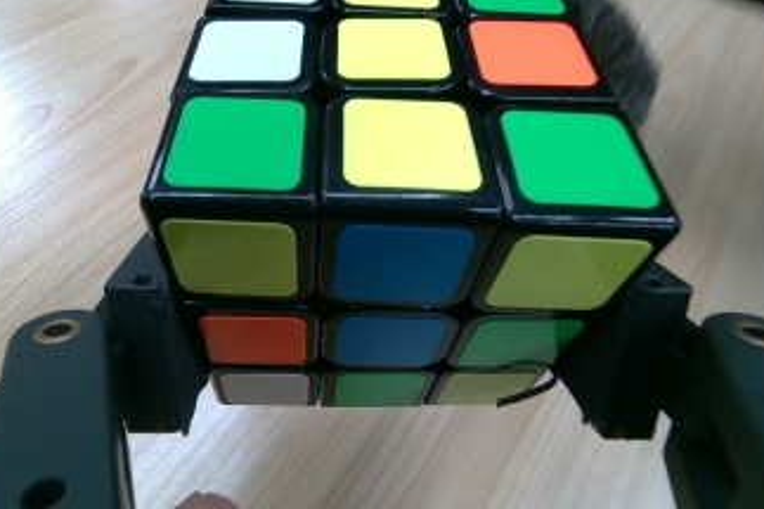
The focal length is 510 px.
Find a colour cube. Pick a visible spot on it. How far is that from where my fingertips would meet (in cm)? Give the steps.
Where the fingertips would meet: at (363, 254), depth: about 11.2 cm
Colour cube: at (410, 211), depth: about 5.5 cm
Forward = object depth - fingertip depth = 5.5 - 11.2 = -5.7 cm
Right of the fingertips: about 0.0 cm
Down from the fingertips: about -0.8 cm
Distance = sqrt(forward^2 + right^2 + down^2) = sqrt((-5.7)^2 + 0.0^2 + (-0.8)^2) = 5.8 cm
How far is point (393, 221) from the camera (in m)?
0.055
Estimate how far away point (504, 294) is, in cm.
6.6
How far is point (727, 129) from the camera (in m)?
0.266
